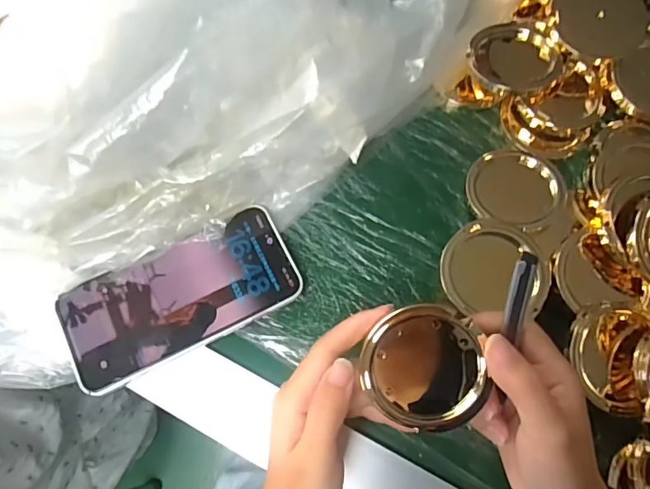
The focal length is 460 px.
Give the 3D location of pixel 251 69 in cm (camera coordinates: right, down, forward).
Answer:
(-4.4, -10.4, 27.5)

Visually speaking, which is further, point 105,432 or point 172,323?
point 105,432

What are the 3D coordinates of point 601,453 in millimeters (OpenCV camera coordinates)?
(184, 139, 307)

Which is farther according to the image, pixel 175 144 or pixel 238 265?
pixel 238 265

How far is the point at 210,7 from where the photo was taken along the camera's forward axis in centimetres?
28.6

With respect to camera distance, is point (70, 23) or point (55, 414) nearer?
point (70, 23)

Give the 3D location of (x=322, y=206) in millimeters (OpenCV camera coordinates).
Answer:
(-2, -29, 360)

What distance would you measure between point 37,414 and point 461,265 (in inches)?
23.01

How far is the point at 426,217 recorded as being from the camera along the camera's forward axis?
1.178 feet

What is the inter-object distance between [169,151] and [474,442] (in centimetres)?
27.0

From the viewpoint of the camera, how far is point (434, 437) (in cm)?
30.9

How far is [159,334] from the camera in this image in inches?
12.35

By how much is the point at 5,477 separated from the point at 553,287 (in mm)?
616

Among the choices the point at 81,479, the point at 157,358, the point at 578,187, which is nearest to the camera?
the point at 157,358

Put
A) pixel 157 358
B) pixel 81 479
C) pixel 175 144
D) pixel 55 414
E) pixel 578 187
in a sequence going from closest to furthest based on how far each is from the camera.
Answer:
pixel 175 144 < pixel 157 358 < pixel 578 187 < pixel 55 414 < pixel 81 479

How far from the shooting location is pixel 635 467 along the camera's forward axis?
29.6 cm

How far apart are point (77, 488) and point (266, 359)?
55.7cm

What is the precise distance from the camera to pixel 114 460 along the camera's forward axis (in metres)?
0.756

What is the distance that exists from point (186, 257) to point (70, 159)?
0.352 ft

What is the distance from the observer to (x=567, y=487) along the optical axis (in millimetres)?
235

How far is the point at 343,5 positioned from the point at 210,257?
0.189 metres

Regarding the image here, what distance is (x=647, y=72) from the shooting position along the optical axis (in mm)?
359

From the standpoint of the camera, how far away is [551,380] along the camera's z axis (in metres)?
0.253
